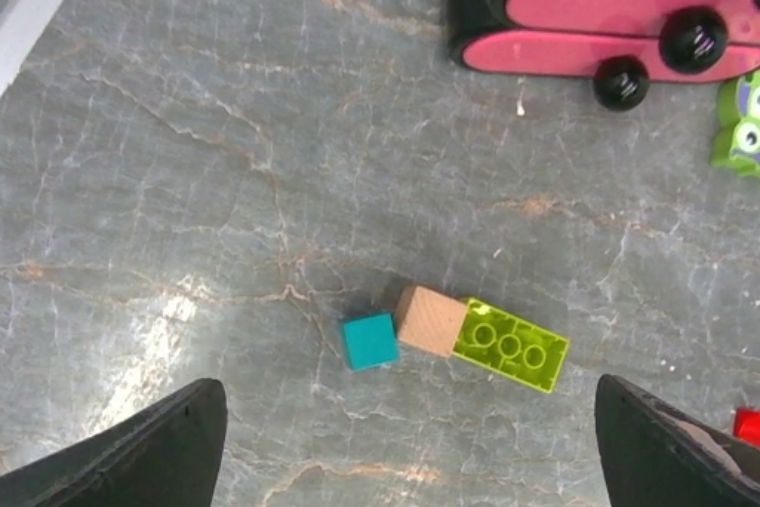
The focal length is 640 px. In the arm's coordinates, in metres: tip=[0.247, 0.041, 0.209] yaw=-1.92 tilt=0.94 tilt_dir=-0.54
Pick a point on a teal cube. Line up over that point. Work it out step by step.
Teal cube: pixel (368, 332)
Where the gripper would land: (319, 361)
Gap right in the image: about 0.022 m
Gap up in the image: about 0.015 m
Image right, in the arm's axes = (cos(yaw), sin(yaw)) = (cos(-1.92), sin(-1.92)) = (-0.342, -0.940)
Image up, in the arm's axes = (-sin(yaw), cos(yaw)) = (0.940, -0.342)
Move = gap right * image right + gap up * image up = 0.022 * (-0.342, -0.940) + 0.015 * (0.940, -0.342) = (0.007, -0.026) m
Target = tip + move = (0.247, 0.041) + (0.007, -0.026) = (0.254, 0.015) m
Distance to move = sqrt(0.007^2 + (-0.026)^2) = 0.027 m
Lined up to begin with (within 0.02 m)? 0.027 >= 0.02, so no
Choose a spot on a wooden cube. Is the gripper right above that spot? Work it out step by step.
Wooden cube: pixel (430, 313)
Where the gripper would land: (319, 361)
Gap right in the image: about 0.054 m
Gap up in the image: about 0.024 m
Image right, in the arm's axes = (cos(yaw), sin(yaw)) = (cos(-1.92), sin(-1.92)) = (-0.342, -0.940)
Image up, in the arm's axes = (-sin(yaw), cos(yaw)) = (0.940, -0.342)
Move = gap right * image right + gap up * image up = 0.054 * (-0.342, -0.940) + 0.024 * (0.940, -0.342) = (0.004, -0.059) m
Target = tip + move = (0.247, 0.041) + (0.004, -0.059) = (0.251, -0.018) m
Distance to move = sqrt(0.004^2 + (-0.059)^2) = 0.059 m
Lined up (within 0.02 m)? 0.059 >= 0.02, so no
